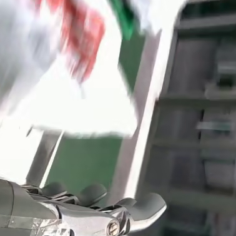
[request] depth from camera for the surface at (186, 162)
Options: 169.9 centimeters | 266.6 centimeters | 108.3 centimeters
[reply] 266.6 centimeters
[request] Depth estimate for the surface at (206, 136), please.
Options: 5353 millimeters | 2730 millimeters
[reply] 2730 millimeters
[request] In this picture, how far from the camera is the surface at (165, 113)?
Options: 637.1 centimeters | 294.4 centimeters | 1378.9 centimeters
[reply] 294.4 centimeters
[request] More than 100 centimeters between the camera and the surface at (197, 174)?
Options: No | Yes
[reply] Yes
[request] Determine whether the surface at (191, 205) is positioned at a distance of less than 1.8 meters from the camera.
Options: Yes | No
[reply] No
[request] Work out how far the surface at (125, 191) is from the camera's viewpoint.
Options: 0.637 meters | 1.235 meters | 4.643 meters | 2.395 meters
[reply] 2.395 meters
